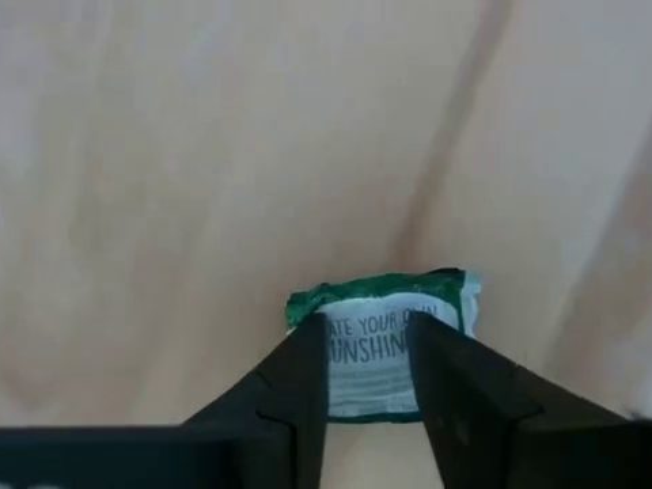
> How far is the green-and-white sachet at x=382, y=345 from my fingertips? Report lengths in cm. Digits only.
0.6
